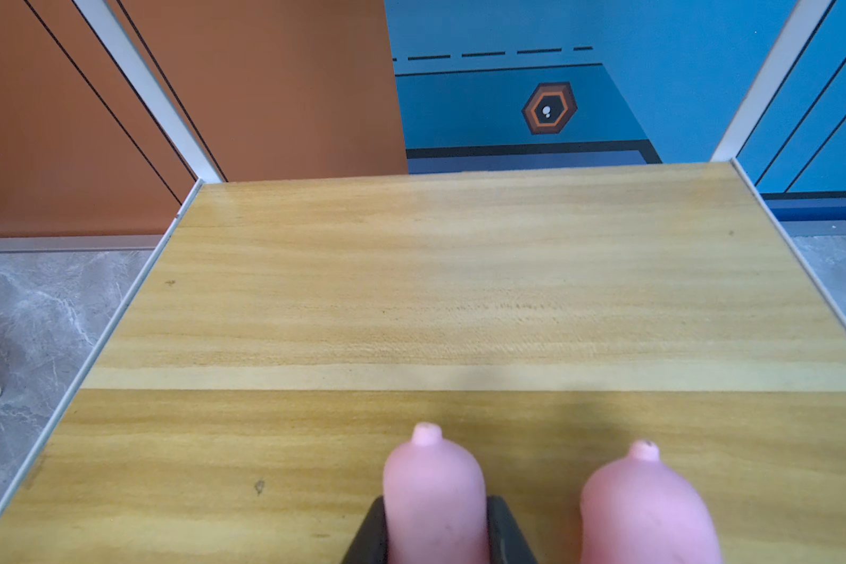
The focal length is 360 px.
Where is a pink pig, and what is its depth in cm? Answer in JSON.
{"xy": [431, 481], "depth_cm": 8.0}
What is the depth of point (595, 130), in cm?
33.5
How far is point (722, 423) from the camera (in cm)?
11.5
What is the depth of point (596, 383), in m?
0.125
